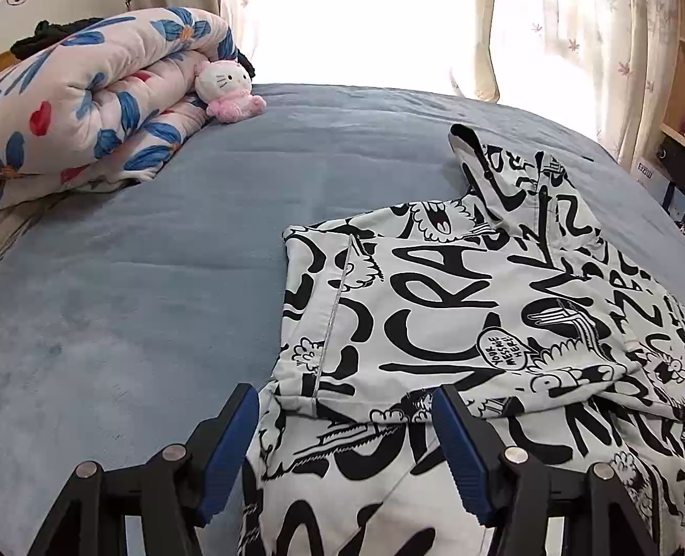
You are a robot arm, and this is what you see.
How far does the spot at <574, 140> lie from the point of view of this shot? Report lengths in m. Answer: 0.853 m.
What's the range from the camera to the spot at <585, 126>? Report lengths in m. Answer: 0.987 m.
Tell me if the spot at <104, 159> is nearer to the camera than 0.2 m. Answer: Nope.
quick q: the spot at <178, 387> farther from cam than the spot at <148, 255>? Answer: Nope.
Tell me which of the spot at <478, 243> and the spot at <341, 64> is more distant from the lens. Answer: The spot at <341, 64>.
What's the as-the-crow-flies distance from the spot at <341, 64> to the spot at <148, 255>? Report lengths in m. Answer: 1.091 m.
